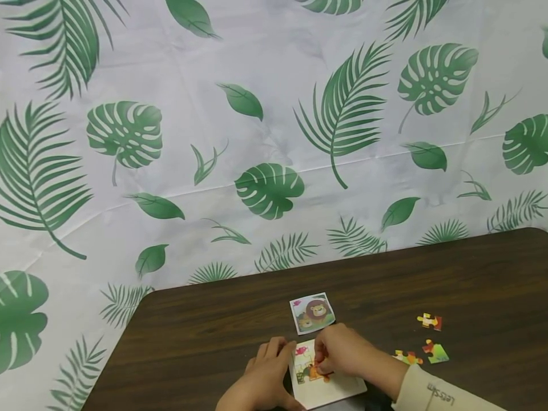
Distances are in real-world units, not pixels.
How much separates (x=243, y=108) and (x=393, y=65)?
0.30m

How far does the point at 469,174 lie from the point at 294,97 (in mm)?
446

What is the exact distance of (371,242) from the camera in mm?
664

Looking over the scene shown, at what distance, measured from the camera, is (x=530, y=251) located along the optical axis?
0.57m

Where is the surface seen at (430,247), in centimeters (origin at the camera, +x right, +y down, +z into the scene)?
(40.2, 12.1, 66.0)

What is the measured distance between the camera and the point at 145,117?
529mm

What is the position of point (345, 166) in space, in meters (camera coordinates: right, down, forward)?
(0.156, -0.094, 0.581)

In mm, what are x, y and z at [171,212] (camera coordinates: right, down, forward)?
(-223, 16, 629)

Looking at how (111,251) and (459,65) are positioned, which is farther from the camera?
(111,251)

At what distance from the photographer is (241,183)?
1.960 ft

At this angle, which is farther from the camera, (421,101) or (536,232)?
(536,232)

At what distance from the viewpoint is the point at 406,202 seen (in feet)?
2.00

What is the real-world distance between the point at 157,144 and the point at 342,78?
1.235ft

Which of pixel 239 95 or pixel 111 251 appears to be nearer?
pixel 239 95

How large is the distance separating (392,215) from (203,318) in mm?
498

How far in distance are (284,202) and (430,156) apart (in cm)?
34.5

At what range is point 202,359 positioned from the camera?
0.51 m

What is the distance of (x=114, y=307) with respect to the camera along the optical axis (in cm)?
60.6

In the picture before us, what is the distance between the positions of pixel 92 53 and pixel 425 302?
2.501ft

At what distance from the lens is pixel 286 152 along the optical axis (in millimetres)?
564

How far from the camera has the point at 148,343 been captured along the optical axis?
1.840ft
